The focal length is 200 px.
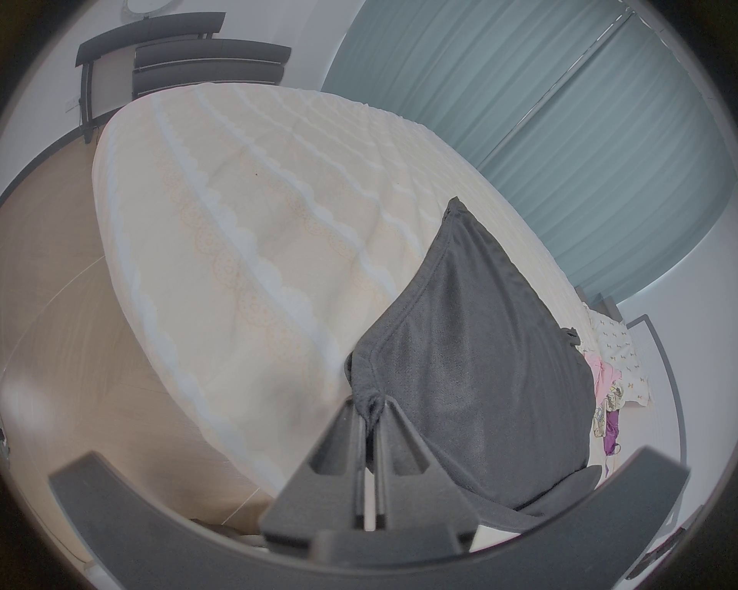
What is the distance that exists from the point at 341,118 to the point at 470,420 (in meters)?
0.55

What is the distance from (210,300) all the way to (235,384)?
0.05m

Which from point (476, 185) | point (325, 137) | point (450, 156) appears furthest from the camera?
point (450, 156)

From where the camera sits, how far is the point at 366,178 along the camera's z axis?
23.8 cm

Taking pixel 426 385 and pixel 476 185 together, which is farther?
pixel 476 185

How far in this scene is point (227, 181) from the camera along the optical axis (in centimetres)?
13.5

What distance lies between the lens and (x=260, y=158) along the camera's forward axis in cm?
16.8

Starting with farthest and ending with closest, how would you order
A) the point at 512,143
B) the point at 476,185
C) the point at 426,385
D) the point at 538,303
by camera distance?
the point at 512,143, the point at 476,185, the point at 538,303, the point at 426,385

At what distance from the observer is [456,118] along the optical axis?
1084 millimetres

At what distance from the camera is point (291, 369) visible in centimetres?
9.9

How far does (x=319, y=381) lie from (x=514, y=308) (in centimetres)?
26.7

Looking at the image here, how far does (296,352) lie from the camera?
0.10m

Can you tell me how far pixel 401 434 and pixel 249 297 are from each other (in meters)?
0.10

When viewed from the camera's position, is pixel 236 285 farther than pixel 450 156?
No

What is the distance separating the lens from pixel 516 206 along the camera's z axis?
3.914 ft

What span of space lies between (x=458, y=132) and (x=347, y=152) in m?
1.48

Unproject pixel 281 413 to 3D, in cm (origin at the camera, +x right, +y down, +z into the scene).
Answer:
(-4.3, 6.0, 8.7)

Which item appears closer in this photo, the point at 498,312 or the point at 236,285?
the point at 236,285

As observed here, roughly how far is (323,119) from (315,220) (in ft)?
1.06

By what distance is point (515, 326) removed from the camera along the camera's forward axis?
0.719ft

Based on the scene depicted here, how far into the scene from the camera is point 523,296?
279mm

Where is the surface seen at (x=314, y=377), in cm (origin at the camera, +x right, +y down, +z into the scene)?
(-2.9, 4.5, 10.2)

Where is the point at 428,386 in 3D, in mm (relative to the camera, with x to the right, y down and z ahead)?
(42, 64, 130)
